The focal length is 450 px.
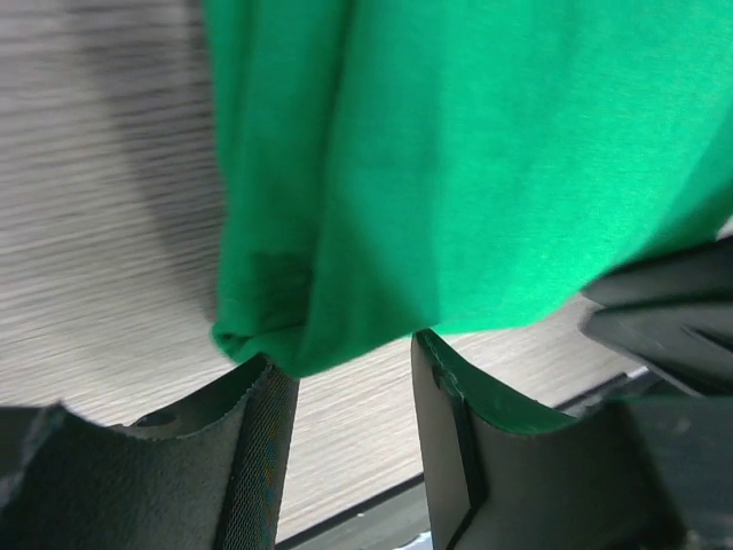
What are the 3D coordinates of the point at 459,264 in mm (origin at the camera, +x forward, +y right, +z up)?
(131, 27, 4)

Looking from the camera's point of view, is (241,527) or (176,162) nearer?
(241,527)

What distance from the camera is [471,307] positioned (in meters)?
0.146

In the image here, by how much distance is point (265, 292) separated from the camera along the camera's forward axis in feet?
0.398

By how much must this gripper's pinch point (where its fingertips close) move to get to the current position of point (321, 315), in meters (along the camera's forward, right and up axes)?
(-0.024, -0.010, 0.008)

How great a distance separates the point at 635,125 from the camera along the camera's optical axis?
0.125m

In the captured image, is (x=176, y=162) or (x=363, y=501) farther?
(x=363, y=501)

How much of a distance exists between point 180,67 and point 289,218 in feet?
0.130

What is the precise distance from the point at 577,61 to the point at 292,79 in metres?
0.067

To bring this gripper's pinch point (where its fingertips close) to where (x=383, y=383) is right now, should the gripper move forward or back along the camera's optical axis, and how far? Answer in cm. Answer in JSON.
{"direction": "forward", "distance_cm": 5.1}

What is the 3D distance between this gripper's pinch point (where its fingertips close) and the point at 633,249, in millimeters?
119

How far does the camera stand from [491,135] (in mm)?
110

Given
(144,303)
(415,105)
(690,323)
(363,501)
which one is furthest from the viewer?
(363,501)

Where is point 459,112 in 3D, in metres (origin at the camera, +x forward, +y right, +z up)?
(0.102, 0.021, 0.038)

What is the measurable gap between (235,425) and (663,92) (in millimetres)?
134

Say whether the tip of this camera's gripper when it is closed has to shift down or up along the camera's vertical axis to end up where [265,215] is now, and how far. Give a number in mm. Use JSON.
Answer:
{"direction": "up", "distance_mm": 33}

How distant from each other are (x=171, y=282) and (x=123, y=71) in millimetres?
53

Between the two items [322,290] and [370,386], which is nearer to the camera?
[322,290]

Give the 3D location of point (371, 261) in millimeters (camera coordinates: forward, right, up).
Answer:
(119, 1, 4)

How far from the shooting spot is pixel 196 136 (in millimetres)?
97

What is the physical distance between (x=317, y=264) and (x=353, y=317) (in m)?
0.020

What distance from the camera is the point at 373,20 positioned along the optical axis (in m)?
0.085

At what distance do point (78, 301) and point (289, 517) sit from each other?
0.630 ft

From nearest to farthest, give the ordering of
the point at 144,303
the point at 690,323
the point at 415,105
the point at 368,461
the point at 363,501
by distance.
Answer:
the point at 415,105
the point at 144,303
the point at 690,323
the point at 368,461
the point at 363,501

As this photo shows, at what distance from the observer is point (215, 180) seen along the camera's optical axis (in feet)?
0.346

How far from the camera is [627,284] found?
0.196 meters

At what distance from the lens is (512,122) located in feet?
0.361
